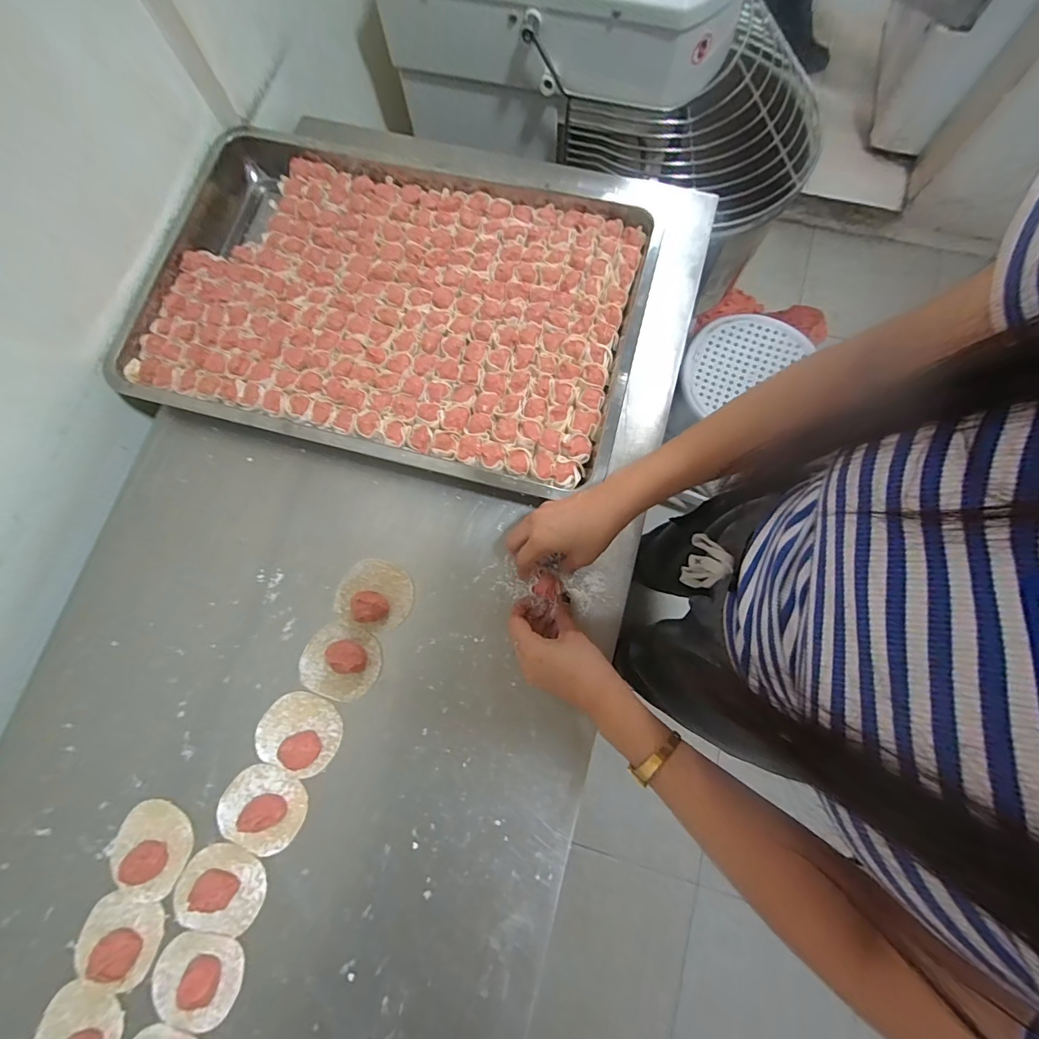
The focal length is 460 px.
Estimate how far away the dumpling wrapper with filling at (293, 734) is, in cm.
47.1
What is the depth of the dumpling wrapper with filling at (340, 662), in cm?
48.3
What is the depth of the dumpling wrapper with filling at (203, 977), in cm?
42.1
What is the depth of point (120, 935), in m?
0.432
